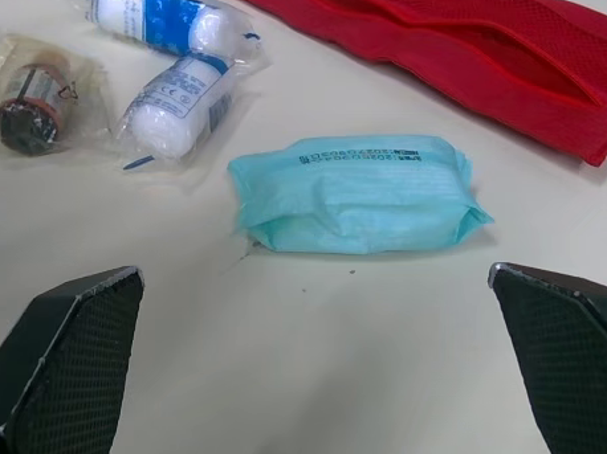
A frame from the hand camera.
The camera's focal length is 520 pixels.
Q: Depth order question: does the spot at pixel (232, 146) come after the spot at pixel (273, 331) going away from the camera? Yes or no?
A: Yes.
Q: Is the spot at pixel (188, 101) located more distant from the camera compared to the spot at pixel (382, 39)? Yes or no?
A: No.
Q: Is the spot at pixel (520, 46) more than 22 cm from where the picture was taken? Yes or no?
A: Yes.
